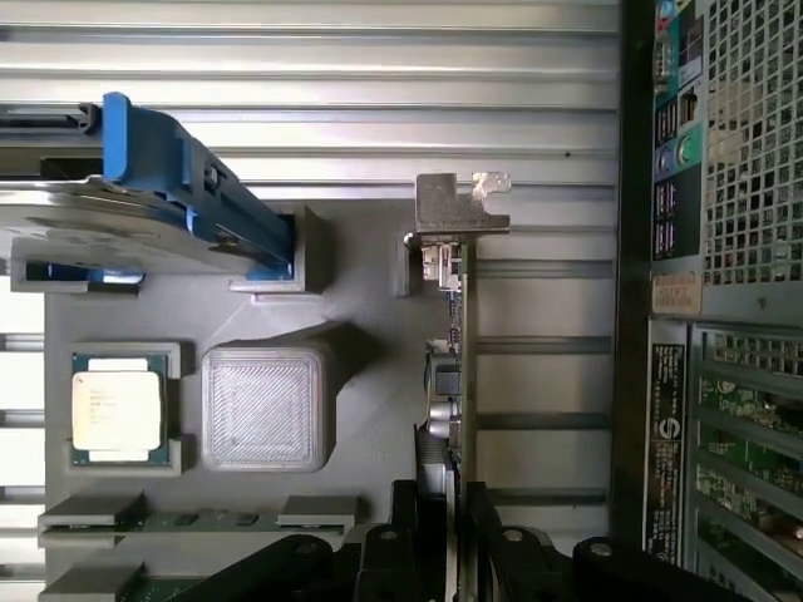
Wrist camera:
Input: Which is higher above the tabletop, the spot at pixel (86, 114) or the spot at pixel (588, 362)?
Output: the spot at pixel (86, 114)
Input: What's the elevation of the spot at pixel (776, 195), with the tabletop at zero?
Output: 3.8 inches
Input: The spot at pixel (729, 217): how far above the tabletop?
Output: 2.9 inches
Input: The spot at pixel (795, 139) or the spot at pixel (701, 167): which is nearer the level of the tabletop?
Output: the spot at pixel (701, 167)
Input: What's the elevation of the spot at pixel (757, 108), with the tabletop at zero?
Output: 3.4 inches
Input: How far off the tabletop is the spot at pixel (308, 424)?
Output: 5.8 inches
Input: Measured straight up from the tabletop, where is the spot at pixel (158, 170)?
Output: 6.2 inches
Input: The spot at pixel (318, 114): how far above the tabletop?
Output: 0.0 inches
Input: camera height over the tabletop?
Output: 9.8 inches
